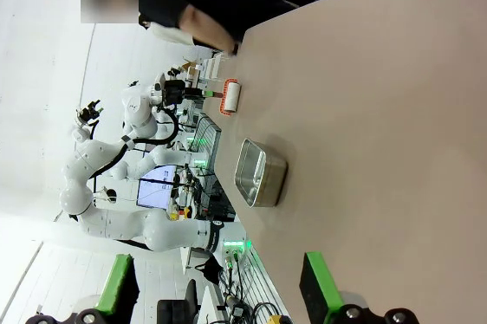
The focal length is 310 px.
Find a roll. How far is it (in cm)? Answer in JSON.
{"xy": [234, 87], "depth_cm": 108.8}
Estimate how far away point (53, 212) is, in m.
3.822
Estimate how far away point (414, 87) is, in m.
0.330
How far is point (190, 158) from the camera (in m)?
2.330
